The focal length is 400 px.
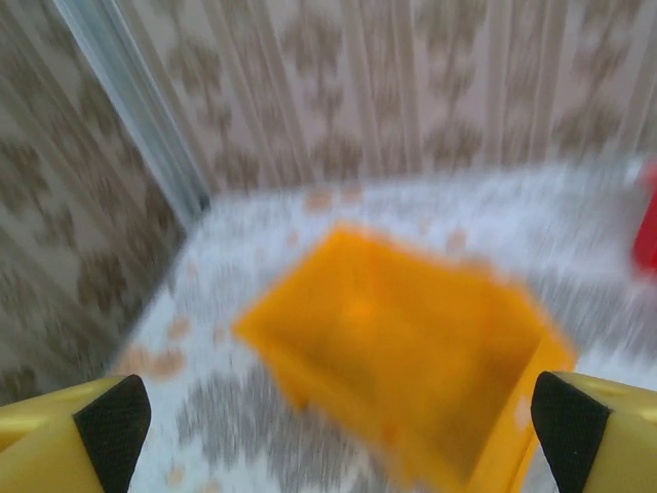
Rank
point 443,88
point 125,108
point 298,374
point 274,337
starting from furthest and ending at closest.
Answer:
point 125,108 → point 443,88 → point 274,337 → point 298,374

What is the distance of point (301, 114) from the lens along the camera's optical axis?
1.571 ft

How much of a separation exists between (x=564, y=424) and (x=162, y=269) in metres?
0.52

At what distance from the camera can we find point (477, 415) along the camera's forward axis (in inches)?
10.18

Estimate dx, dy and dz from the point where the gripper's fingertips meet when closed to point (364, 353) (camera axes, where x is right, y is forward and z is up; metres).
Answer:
(0.024, 0.217, -0.048)

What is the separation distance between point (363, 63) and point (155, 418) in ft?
1.28

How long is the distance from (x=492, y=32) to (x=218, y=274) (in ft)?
1.21

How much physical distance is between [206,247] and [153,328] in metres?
0.12

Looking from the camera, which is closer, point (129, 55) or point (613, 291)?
point (613, 291)

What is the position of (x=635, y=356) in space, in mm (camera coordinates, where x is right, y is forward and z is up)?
(204, 266, -74)

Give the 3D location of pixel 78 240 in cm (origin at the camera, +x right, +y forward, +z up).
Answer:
(-25.9, 40.6, 0.6)

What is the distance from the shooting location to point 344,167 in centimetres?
51.9

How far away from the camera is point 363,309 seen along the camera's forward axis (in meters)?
0.34

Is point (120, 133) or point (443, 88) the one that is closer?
point (443, 88)

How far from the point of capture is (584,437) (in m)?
0.07

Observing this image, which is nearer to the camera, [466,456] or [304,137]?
[466,456]

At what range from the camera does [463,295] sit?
26.4 centimetres

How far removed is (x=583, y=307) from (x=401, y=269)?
0.475 ft

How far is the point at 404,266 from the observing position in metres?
0.29

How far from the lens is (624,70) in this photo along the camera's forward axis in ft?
1.28

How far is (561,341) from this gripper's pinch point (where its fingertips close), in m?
0.19

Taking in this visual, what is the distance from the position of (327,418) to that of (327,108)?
33.9cm

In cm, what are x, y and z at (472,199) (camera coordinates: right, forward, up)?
(14.9, 42.3, 5.0)

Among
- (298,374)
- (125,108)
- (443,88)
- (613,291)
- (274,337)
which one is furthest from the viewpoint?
(125,108)

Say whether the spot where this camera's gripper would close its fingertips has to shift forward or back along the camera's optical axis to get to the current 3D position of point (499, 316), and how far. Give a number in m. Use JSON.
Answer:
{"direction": "forward", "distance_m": 0.157}

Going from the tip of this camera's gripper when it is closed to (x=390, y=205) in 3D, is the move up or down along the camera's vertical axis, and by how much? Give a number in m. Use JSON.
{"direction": "up", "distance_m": 0.080}

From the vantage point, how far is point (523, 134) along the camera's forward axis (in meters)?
0.45
